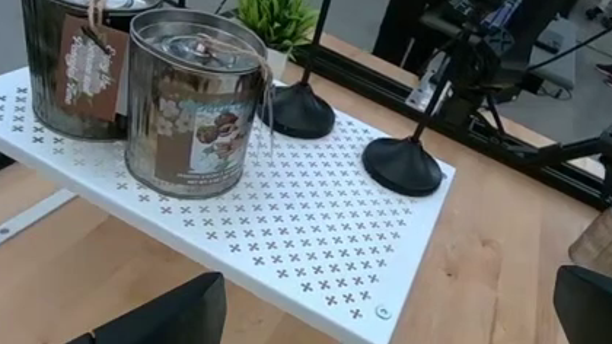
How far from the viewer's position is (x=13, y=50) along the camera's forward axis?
85.11 inches

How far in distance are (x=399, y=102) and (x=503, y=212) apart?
0.25 meters

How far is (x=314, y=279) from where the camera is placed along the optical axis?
0.905 ft

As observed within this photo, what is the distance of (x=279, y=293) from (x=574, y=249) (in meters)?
0.49

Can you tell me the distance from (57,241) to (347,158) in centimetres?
26.1

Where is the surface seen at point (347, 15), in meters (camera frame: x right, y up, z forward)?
(0.265, 0.971, 2.988)

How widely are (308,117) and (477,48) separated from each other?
0.39m

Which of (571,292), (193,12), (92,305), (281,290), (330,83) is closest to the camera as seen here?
(571,292)

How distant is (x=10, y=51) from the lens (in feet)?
7.04

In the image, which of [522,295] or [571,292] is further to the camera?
[522,295]

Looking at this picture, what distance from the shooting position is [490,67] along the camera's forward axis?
673 millimetres

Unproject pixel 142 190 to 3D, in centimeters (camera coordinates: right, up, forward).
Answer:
(-10.0, -1.2, 29.8)

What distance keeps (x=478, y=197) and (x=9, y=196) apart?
1.805 feet

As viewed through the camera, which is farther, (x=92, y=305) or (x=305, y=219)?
(x=92, y=305)

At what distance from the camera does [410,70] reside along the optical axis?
1114 mm

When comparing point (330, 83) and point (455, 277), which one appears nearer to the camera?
point (455, 277)

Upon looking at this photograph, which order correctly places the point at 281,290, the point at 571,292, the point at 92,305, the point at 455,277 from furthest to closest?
the point at 455,277
the point at 92,305
the point at 281,290
the point at 571,292

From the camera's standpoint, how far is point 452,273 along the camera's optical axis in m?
0.51

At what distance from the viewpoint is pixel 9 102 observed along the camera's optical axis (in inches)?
13.02

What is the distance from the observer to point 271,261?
0.28 meters

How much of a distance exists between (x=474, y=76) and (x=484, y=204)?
19.9 centimetres

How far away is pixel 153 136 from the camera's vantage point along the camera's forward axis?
279 millimetres

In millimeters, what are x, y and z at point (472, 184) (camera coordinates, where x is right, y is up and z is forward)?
(242, -18, 668)
